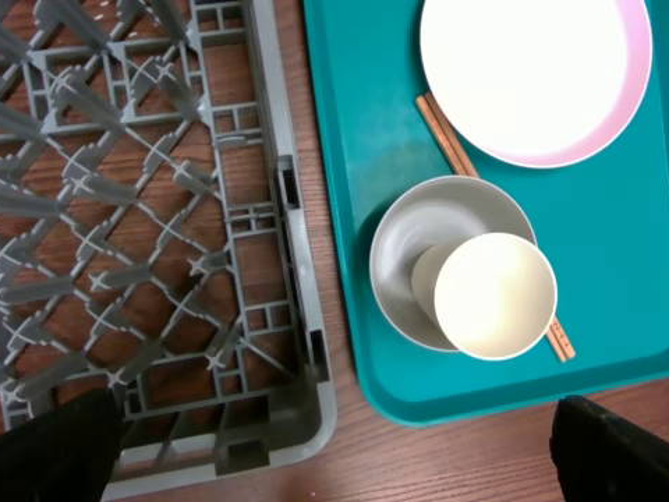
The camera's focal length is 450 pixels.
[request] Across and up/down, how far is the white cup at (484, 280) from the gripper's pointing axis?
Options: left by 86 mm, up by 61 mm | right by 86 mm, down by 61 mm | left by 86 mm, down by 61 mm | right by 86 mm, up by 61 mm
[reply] right by 86 mm, down by 61 mm
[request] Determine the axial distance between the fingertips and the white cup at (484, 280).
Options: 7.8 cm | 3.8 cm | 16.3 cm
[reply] 16.3 cm
